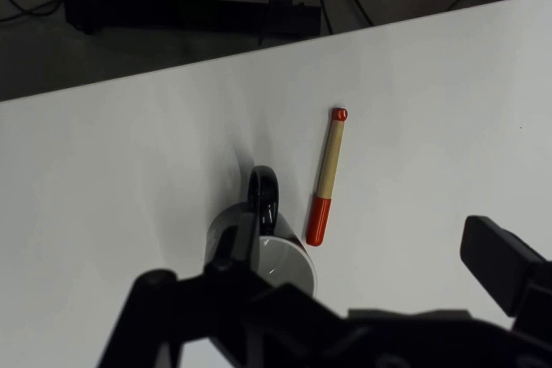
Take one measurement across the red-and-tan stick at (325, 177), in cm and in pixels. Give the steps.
True size ≈ 13.8 cm
Edges: (313, 245), (339, 108)
Size in pixels = √((339 − 313)² + (245 − 108)²) = 139 px
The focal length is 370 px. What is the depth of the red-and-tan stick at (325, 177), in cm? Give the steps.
Depth = focal length × true size / size in pixels = 370 × 13.8 / 139 = 36.7 cm
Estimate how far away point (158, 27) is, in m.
1.055
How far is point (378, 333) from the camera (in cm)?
8.6
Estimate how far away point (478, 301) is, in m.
0.427
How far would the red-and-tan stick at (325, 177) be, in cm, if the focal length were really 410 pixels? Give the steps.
Depth = focal length × true size / size in pixels = 410 × 13.8 / 139 = 40.7 cm
